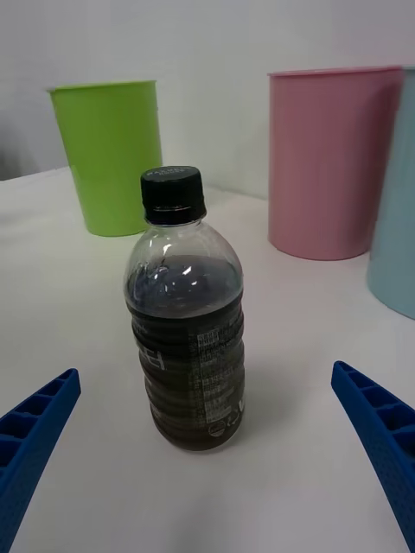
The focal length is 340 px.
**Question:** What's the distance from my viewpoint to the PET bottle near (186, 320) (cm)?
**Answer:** Approximately 17.3 cm.

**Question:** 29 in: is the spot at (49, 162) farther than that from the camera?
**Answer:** yes

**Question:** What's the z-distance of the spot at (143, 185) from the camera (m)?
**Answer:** It's 0.163 m away.

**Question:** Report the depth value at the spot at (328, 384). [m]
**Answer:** Somewhere near 0.277 m.

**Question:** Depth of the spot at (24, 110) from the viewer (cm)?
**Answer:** About 124.4 cm.

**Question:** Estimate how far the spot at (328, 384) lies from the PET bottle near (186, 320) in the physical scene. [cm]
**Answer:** About 16.6 cm apart.

